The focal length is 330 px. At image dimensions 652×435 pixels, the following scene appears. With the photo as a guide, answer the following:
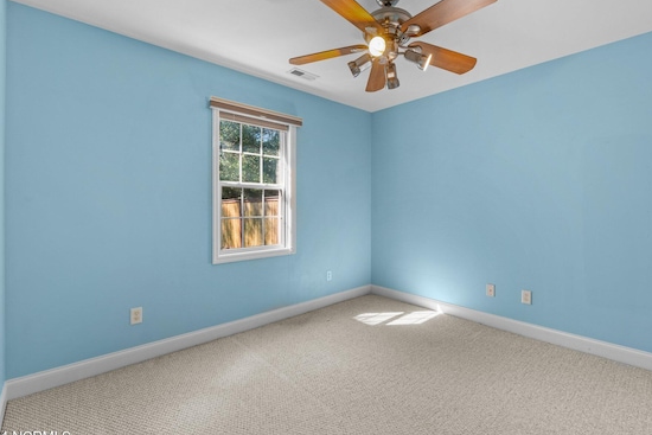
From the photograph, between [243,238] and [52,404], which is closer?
[52,404]

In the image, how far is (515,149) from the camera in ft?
10.2

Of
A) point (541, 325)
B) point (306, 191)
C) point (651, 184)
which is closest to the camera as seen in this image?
point (651, 184)

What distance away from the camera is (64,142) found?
2369 mm

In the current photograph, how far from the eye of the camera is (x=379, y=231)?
4443 millimetres

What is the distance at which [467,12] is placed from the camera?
159 cm

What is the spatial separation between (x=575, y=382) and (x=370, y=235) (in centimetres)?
270

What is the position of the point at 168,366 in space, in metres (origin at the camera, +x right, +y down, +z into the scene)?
(-1.18, 1.13, 2.63)

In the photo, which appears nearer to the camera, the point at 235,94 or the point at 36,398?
the point at 36,398

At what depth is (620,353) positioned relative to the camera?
2.50 m

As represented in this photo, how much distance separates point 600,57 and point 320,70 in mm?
2356

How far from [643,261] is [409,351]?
6.27 feet

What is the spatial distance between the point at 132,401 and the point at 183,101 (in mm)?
2262

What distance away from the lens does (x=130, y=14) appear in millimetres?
2302

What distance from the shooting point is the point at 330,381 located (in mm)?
2364

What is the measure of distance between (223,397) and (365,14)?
2436 millimetres

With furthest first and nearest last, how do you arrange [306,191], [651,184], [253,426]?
[306,191] > [651,184] > [253,426]

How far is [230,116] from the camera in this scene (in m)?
3.21

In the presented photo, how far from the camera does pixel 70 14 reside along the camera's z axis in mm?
2321

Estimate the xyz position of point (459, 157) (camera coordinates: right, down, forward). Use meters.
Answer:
(1.47, -0.67, 3.54)

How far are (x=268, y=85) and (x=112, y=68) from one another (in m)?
1.38

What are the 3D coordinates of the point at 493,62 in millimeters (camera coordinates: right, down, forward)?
(1518, -1404, 2868)

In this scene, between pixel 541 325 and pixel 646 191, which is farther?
pixel 541 325
